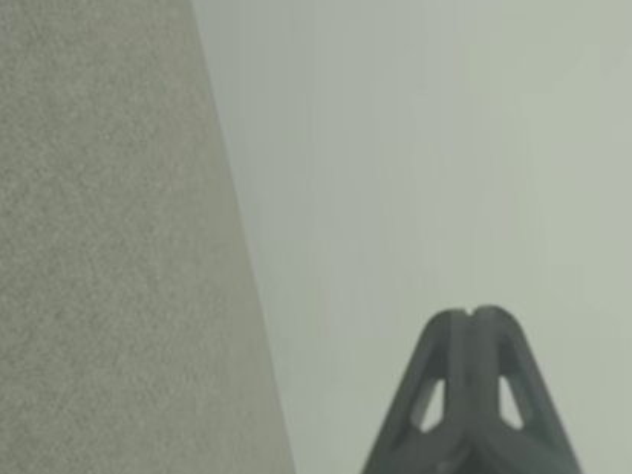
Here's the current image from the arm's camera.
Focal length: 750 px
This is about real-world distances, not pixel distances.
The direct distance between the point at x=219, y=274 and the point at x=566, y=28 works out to 9.6 in.
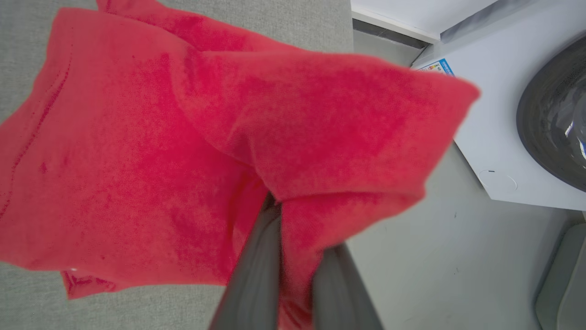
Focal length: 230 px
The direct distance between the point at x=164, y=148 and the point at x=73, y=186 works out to 2.0 in.
